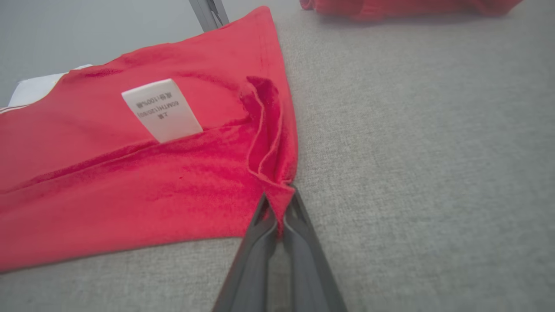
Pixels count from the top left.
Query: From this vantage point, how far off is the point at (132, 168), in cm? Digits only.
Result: 12.7
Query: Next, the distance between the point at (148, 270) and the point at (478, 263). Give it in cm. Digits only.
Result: 13.0
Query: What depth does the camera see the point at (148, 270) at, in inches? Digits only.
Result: 3.8
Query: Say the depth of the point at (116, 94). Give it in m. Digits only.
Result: 0.207
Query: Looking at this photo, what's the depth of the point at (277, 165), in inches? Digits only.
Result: 4.1
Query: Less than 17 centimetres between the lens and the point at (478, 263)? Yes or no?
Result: yes
